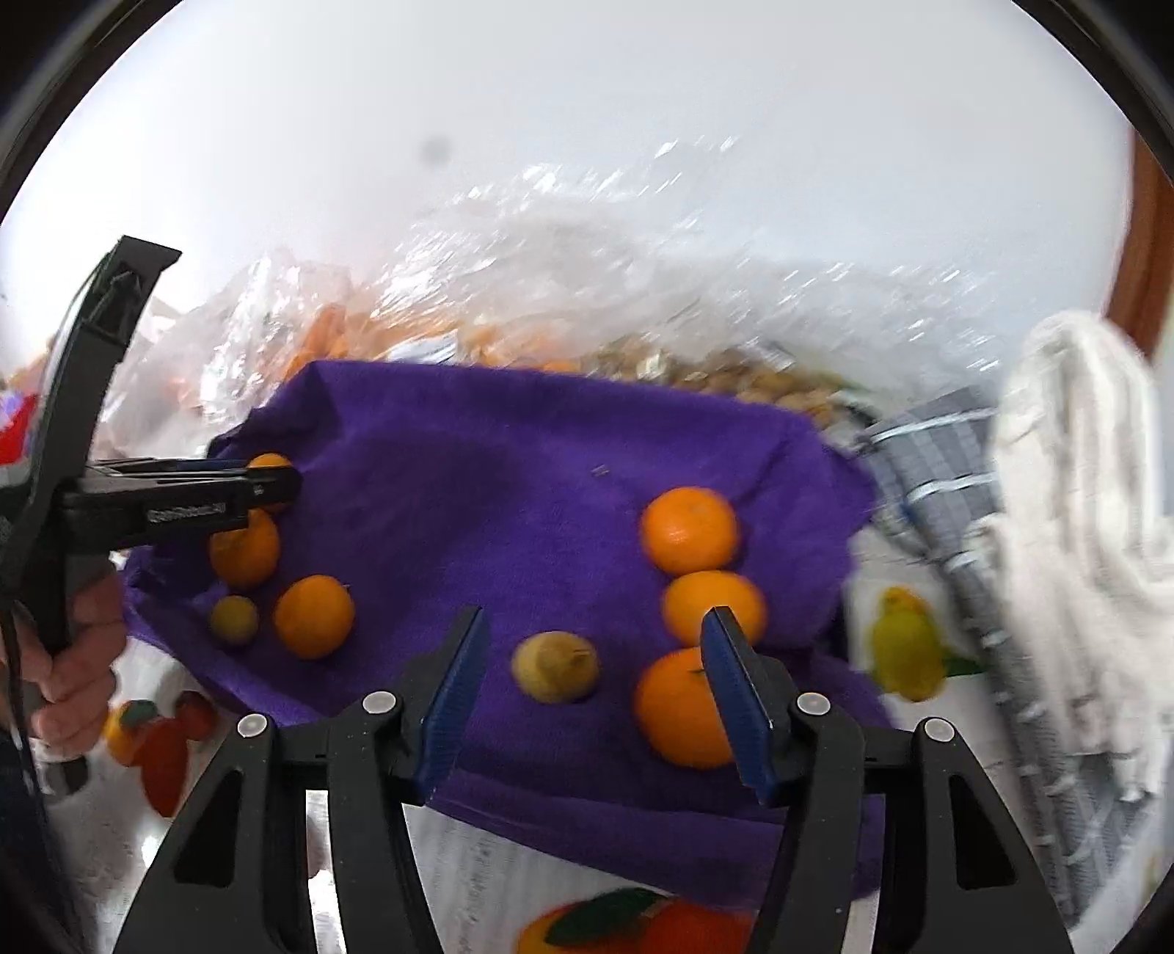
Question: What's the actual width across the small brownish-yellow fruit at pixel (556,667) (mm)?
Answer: Best guess: 30 mm.

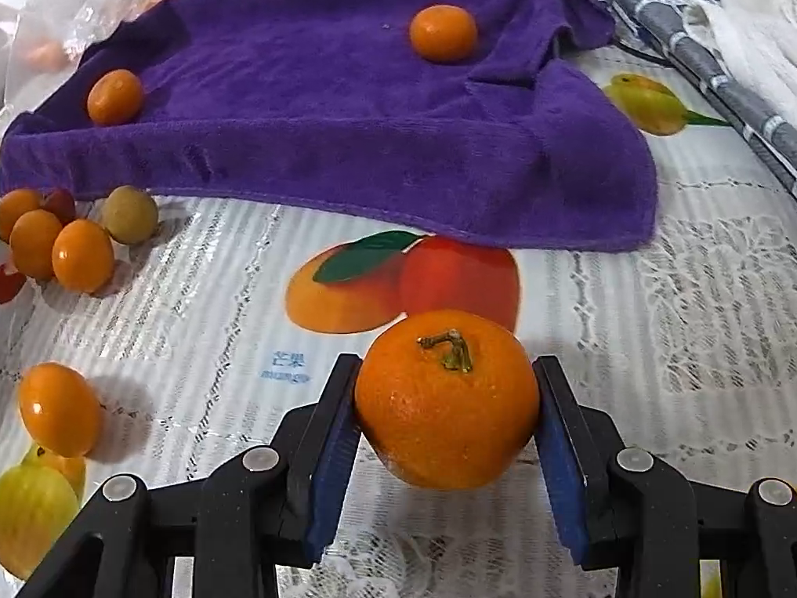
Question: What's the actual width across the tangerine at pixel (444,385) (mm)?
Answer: Best guess: 37 mm.

